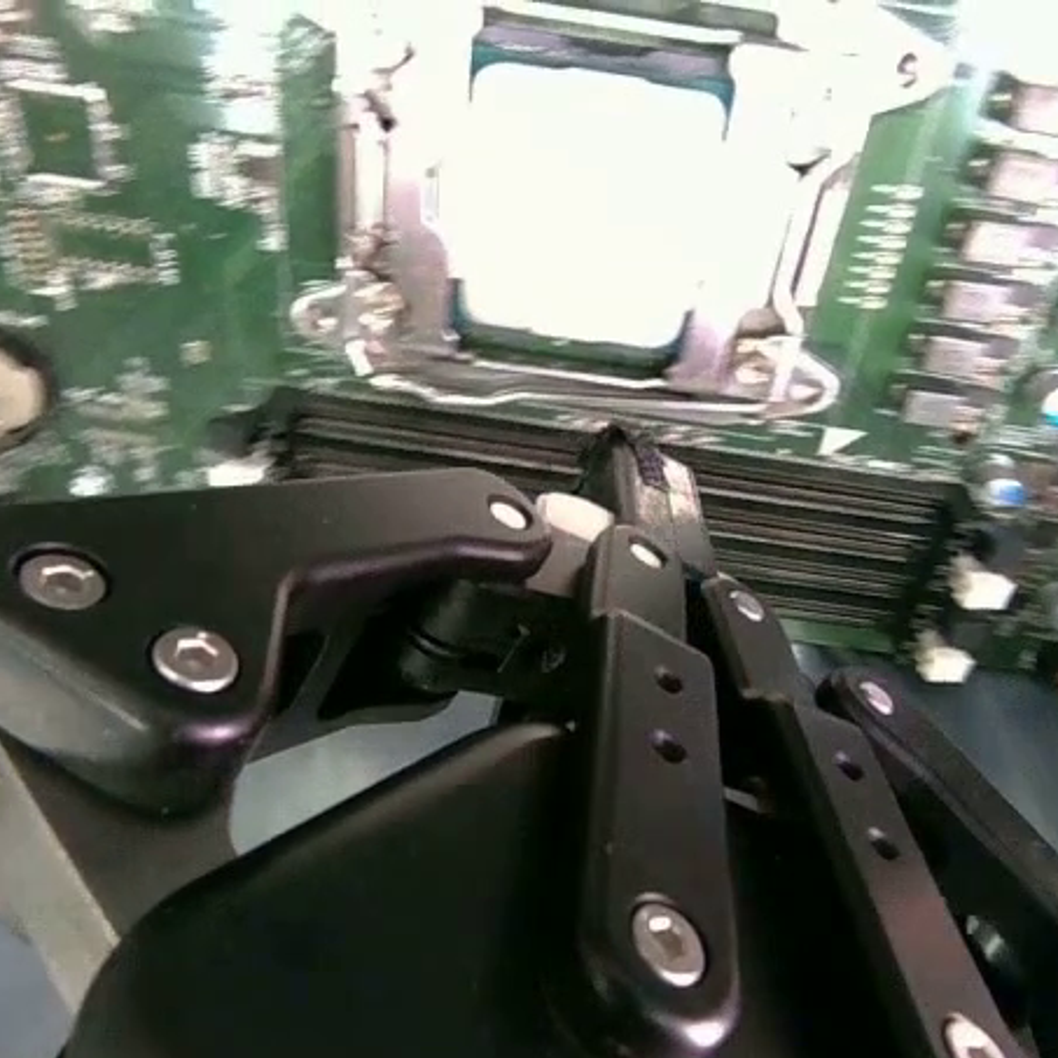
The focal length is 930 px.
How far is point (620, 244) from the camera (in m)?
0.16
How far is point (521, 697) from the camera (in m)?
0.11
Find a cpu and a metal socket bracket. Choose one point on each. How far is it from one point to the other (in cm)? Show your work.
Cpu: at (573, 199), depth ≈ 15.3 cm
Metal socket bracket: at (374, 304), depth ≈ 16.9 cm
Offset across the image ≈ 3.9 cm
Depth offset = 16.9 - 15.3 = 1.6 cm
Straight-line distance = √(offset across the image² + depth offset²) = √(3.9² + 1.6²) = 4.2 cm
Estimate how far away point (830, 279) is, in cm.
16.6
